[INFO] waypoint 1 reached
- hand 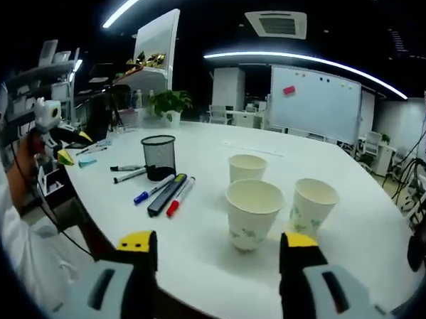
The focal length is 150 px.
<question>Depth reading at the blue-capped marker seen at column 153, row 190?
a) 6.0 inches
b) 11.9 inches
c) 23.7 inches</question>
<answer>b)</answer>
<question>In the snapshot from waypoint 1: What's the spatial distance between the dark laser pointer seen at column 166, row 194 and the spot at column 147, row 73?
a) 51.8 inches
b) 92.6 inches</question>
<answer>a)</answer>
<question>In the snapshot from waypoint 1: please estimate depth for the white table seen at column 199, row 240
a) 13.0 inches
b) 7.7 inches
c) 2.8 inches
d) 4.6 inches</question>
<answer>b)</answer>
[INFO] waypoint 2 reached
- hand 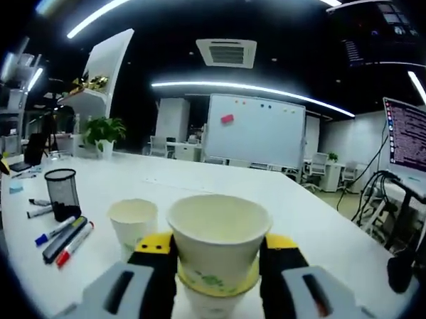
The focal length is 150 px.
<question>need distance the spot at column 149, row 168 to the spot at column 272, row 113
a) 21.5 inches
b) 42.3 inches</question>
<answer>b)</answer>
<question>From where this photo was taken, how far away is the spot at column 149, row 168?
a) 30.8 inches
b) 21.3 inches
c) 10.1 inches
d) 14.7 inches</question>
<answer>a)</answer>
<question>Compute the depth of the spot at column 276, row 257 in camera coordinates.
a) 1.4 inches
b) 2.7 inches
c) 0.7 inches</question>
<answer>b)</answer>
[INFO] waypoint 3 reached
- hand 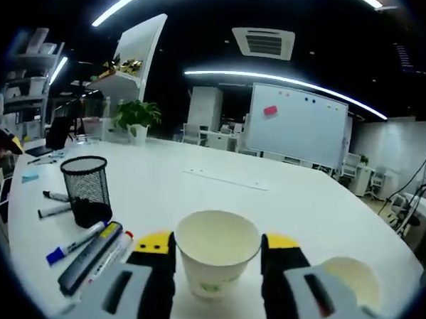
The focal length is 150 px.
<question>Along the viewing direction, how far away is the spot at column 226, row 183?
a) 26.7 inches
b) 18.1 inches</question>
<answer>b)</answer>
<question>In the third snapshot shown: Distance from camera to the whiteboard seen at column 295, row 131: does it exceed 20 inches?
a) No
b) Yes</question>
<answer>b)</answer>
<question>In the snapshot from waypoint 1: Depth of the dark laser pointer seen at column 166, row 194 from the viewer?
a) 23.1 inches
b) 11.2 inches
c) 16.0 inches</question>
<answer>b)</answer>
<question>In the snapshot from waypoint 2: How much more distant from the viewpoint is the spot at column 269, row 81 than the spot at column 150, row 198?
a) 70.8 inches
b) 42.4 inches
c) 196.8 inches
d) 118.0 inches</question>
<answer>d)</answer>
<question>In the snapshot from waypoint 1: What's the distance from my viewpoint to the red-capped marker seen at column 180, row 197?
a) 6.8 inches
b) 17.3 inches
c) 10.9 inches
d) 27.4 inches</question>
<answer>c)</answer>
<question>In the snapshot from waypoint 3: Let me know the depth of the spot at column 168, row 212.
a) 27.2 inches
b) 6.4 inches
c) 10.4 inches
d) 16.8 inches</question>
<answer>c)</answer>
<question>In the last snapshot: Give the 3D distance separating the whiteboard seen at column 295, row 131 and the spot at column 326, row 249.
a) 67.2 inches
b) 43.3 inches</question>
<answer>b)</answer>
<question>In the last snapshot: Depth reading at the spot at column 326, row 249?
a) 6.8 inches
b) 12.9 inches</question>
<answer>a)</answer>
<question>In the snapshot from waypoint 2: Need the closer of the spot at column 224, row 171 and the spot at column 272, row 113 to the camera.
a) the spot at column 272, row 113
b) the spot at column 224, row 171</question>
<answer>b)</answer>
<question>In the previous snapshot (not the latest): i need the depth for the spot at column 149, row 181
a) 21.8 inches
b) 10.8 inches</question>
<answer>a)</answer>
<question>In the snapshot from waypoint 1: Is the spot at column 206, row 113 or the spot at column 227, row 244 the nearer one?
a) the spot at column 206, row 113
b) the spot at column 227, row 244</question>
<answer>b)</answer>
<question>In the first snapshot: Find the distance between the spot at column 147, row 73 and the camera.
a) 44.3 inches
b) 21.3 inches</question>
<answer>a)</answer>
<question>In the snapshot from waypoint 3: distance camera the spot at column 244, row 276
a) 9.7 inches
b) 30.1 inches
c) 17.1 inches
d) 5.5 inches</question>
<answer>d)</answer>
